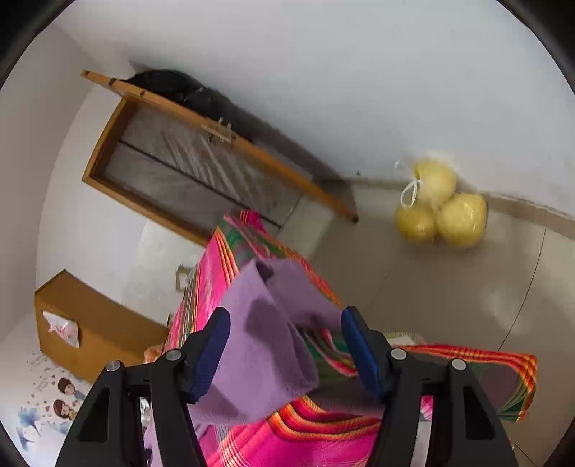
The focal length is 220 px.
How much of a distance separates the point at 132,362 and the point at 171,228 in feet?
3.96

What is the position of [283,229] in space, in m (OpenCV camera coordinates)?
(-0.015, -0.231, 2.235)

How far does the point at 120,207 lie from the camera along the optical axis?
149.0cm

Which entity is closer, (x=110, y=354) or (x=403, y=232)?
(x=403, y=232)

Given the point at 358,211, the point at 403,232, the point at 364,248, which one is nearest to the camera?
the point at 403,232

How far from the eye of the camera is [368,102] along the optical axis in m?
0.54

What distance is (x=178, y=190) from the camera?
6.071 ft

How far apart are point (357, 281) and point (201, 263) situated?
74.4 centimetres

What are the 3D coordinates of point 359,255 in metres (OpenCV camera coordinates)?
(0.391, 0.019, 1.121)

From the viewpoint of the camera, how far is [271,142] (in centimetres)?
153.9

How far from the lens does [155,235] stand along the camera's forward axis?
5.458 ft

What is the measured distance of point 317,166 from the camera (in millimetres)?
1512

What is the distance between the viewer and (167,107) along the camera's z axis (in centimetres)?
76.9

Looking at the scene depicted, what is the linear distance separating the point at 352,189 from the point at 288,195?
0.86 metres

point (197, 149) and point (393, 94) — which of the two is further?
point (197, 149)

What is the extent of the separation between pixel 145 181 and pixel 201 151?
61.6 cm

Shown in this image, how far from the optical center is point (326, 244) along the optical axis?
144.6 centimetres

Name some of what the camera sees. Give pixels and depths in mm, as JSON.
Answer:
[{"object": "sheet", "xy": [323, 420], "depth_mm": 80}]
